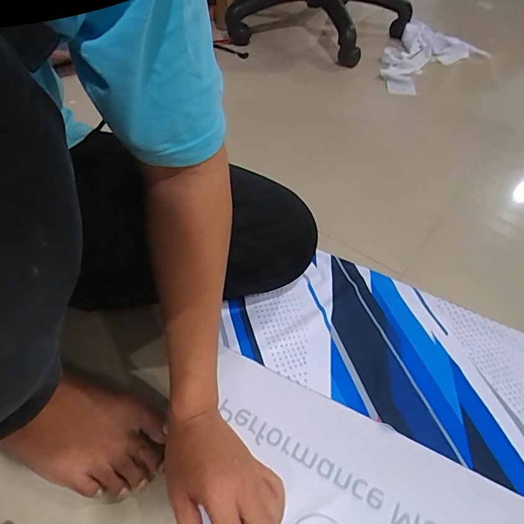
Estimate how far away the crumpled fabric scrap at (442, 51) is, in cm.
109.4
